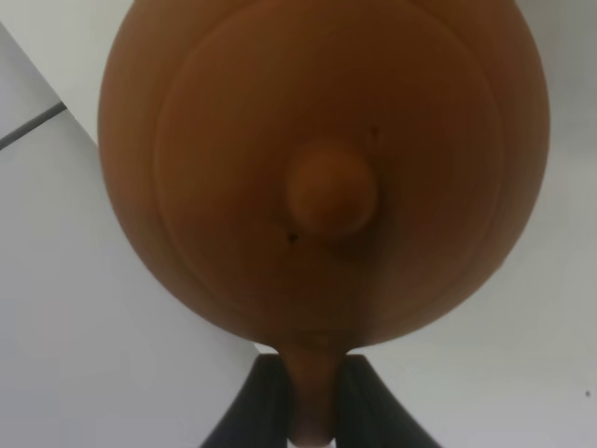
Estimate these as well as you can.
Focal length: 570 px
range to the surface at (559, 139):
0.19m
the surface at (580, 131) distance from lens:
0.19m
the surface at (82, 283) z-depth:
0.34m
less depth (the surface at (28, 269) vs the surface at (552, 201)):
The surface at (552, 201)
